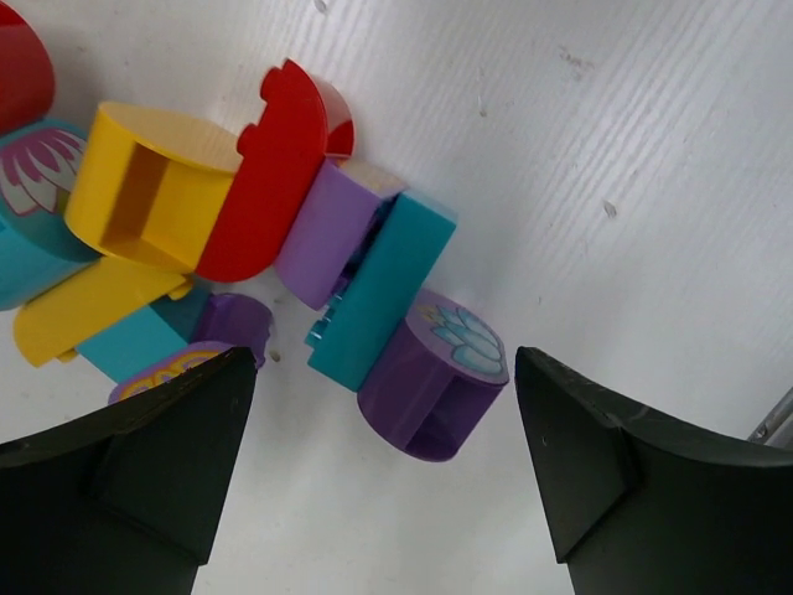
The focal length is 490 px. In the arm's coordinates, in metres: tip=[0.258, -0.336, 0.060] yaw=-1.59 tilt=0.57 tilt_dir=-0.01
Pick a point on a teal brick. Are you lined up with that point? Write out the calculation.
Teal brick: pixel (384, 291)
Where the gripper would land: (380, 357)
Gap right in the image ≈ 0.002 m
Gap up in the image ≈ 0.023 m
Image right, in the arm's axes = (cos(yaw), sin(yaw)) = (cos(-1.59), sin(-1.59)) = (-0.019, -1.000)
Image up, in the arm's axes = (-sin(yaw), cos(yaw)) = (1.000, -0.019)
Move = gap right × image right + gap up × image up = 0.002 × (-0.019, -1.000) + 0.023 × (1.000, -0.019) = (0.023, -0.002) m
New position = tip + move = (0.258, -0.336) + (0.023, -0.002) = (0.281, -0.338) m
Distance to move = √(0.023² + (-0.002)²) = 0.023 m
Lined up (within 0.02 m)? 0.023 ≥ 0.02, so no
